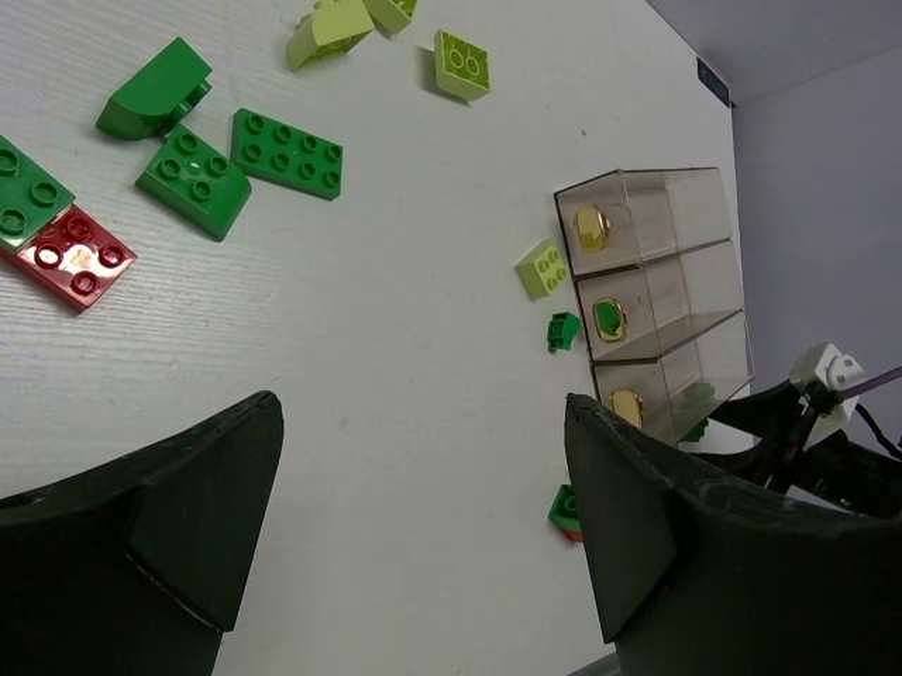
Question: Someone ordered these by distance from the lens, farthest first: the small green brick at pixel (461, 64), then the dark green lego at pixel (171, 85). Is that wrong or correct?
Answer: correct

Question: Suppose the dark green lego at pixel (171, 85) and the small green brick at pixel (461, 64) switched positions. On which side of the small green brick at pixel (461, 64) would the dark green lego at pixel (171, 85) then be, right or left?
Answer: right

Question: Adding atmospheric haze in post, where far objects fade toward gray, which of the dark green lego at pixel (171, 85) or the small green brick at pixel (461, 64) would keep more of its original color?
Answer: the dark green lego

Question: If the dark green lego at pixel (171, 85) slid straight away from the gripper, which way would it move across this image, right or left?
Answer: left

